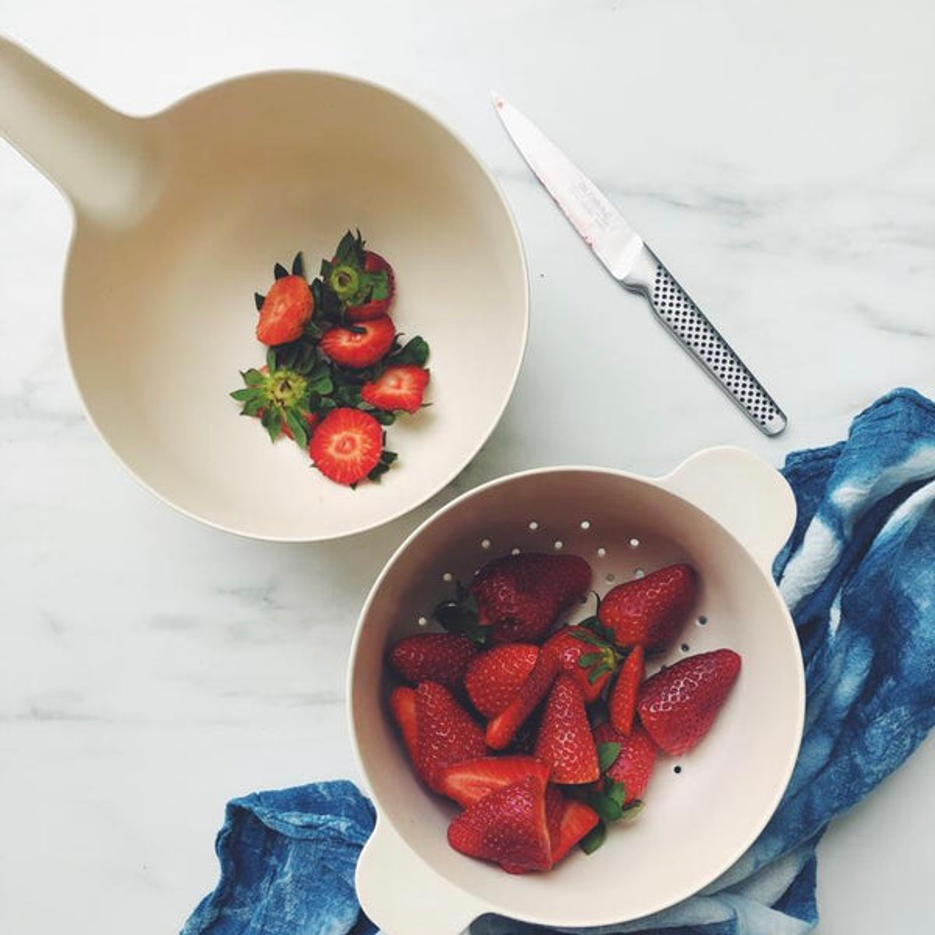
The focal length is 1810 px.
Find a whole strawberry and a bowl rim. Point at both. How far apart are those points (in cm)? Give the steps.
Whole strawberry: at (527, 592), depth ≈ 81.3 cm
Bowl rim: at (494, 415), depth ≈ 80.8 cm
Difference in the image plane ≈ 8.1 cm
Depth difference = 81.3 - 80.8 = 0.5 cm
Straight-line distance = √(difference in the image plane² + depth difference²) = √(8.1² + 0.5²) = 8.1 cm
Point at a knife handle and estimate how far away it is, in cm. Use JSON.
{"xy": [703, 340], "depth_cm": 84.7}
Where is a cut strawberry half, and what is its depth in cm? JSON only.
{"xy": [488, 776], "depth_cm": 78.5}
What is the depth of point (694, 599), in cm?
81.7
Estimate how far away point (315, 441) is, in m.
0.843
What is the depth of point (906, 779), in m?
0.851
